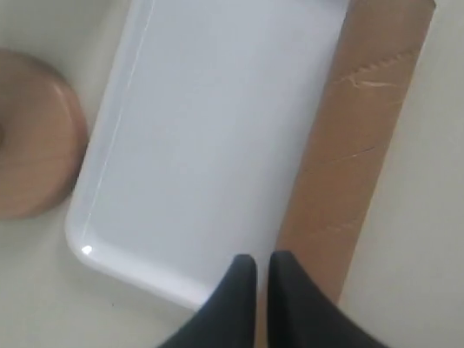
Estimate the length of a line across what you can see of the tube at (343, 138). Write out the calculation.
True size ≈ 4.3 cm
Edge pixels: (312, 129), (386, 152)
Size in the image = √((386 − 312)² + (152 − 129)²) = 77 px
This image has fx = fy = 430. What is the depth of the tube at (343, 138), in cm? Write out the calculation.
Depth = focal length × true size / size in the image = 430 × 4.3 / 77 = 24.0 cm
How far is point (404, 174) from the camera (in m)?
0.288
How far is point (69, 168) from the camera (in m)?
0.312
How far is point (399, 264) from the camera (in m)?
0.295
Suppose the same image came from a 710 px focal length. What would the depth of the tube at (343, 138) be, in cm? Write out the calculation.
Depth = focal length × true size / size in the image = 710 × 4.3 / 77 = 39.6 cm
